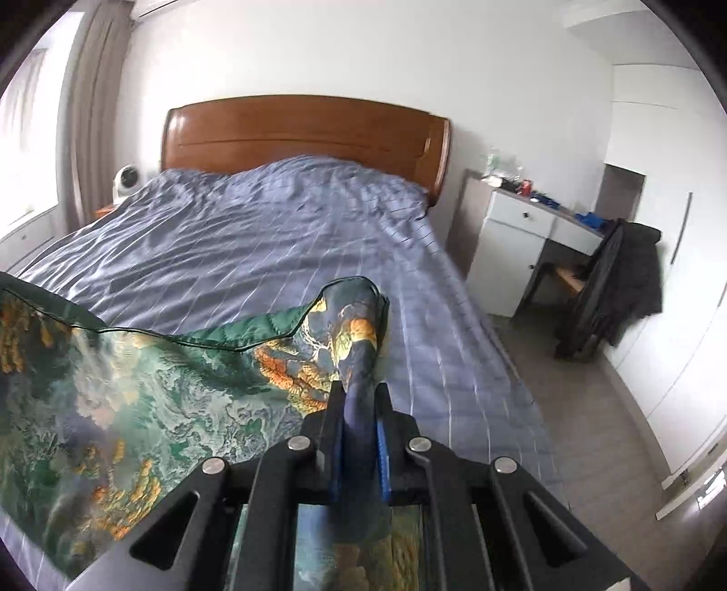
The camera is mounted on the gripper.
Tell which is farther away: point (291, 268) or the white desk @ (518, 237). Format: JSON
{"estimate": "white desk @ (518, 237)"}
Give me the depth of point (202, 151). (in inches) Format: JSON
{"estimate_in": 51.8}
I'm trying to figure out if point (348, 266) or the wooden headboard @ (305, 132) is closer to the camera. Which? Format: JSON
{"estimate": "point (348, 266)"}
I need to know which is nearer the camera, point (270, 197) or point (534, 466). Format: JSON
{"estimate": "point (534, 466)"}
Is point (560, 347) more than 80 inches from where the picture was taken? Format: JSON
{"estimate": false}
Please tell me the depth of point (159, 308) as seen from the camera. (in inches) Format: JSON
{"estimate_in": 16.8}
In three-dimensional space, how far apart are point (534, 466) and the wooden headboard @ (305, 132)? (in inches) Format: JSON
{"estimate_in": 66.7}
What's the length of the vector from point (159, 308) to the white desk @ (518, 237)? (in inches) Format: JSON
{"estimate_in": 60.6}
